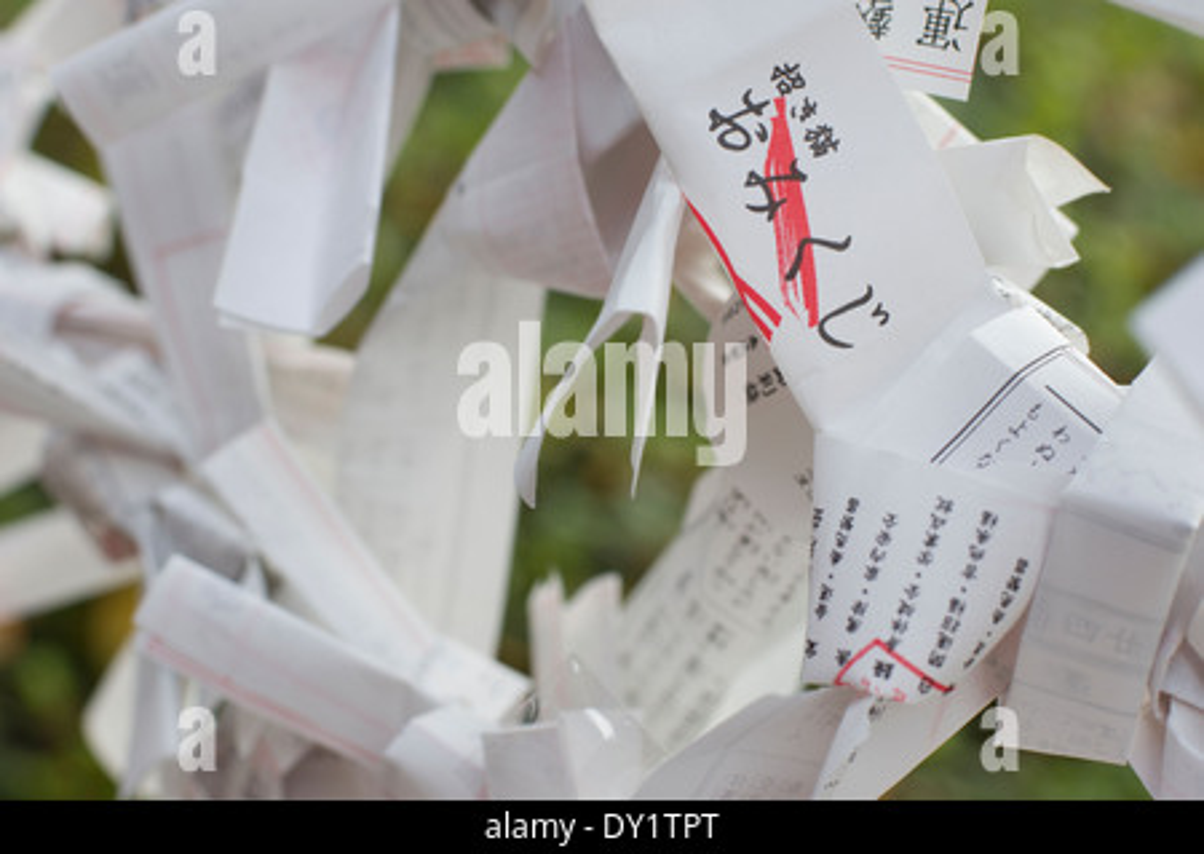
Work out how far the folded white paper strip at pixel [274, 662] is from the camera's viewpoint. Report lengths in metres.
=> 0.383 metres
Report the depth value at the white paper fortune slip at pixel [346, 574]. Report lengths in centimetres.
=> 40.3 centimetres
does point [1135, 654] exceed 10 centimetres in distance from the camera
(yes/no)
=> yes
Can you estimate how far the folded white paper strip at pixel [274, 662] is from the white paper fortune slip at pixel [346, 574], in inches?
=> 1.0 inches
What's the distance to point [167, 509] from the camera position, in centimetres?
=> 42.4 centimetres
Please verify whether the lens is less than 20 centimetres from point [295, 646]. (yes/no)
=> no
